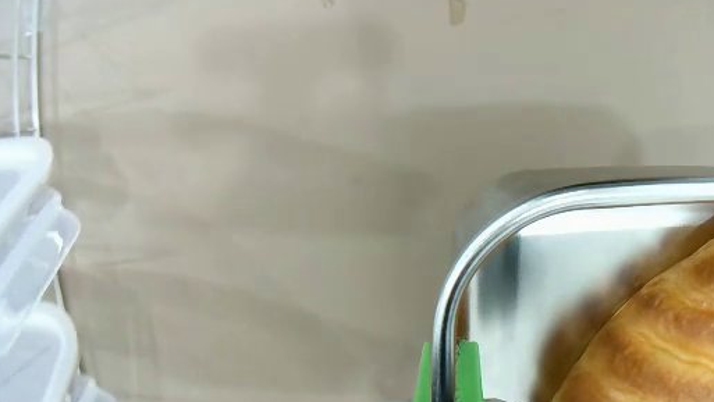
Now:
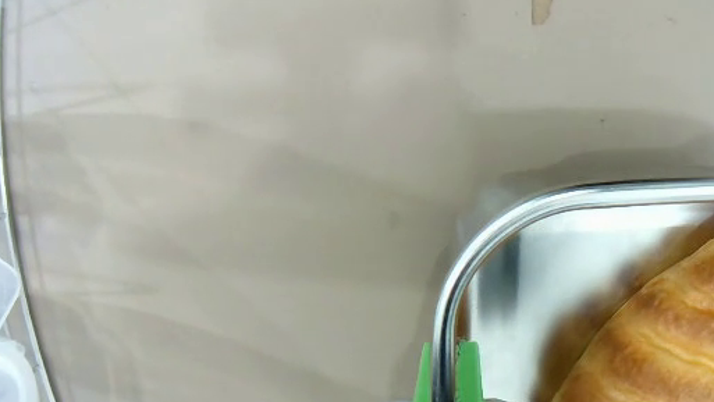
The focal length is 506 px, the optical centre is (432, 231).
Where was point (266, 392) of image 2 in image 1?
[264, 335]
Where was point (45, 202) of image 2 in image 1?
[77, 189]
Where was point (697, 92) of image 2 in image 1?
[589, 64]
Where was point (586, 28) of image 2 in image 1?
[494, 24]
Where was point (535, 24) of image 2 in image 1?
[454, 24]
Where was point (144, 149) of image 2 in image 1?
[163, 139]
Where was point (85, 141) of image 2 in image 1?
[114, 136]
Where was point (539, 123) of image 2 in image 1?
[463, 97]
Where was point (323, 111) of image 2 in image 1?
[301, 100]
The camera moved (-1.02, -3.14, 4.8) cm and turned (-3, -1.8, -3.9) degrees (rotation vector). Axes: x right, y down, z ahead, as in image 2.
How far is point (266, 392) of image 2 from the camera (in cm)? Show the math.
Same point in image 1: (264, 335)
Lens distortion: too large to triangulate
Estimated depth ≈ 18.4 cm
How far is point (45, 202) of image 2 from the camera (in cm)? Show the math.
Same point in image 1: (77, 189)
Lens distortion: too large to triangulate
Estimated depth ≈ 15.9 cm
